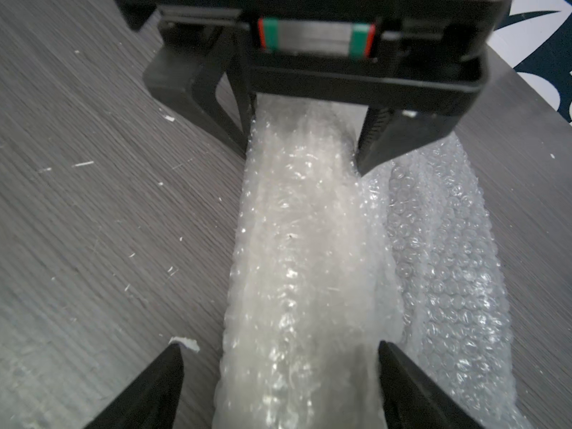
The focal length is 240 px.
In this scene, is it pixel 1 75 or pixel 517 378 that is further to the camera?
pixel 517 378

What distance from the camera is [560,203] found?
0.862 feet

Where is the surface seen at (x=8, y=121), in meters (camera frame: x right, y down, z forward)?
(-0.155, -0.049, 0.135)

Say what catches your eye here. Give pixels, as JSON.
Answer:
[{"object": "bubble wrap", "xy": [445, 259]}, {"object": "vase", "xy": [300, 267]}]

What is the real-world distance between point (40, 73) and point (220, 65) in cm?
13.7

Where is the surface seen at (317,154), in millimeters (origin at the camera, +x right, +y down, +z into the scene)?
(17, -29, 128)

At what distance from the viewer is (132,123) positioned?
0.15m

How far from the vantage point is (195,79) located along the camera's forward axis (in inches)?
3.41

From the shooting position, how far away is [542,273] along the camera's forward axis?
0.706 ft

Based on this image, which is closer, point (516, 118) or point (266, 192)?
point (266, 192)

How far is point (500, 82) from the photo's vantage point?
1.074 feet

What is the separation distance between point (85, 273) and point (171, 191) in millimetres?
57

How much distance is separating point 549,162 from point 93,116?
455mm

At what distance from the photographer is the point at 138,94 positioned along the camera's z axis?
0.16m

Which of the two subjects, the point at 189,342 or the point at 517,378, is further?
the point at 517,378

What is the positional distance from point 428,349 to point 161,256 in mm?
168

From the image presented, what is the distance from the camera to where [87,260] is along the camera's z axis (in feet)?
0.40

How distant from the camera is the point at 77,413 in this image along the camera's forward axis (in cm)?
10.3
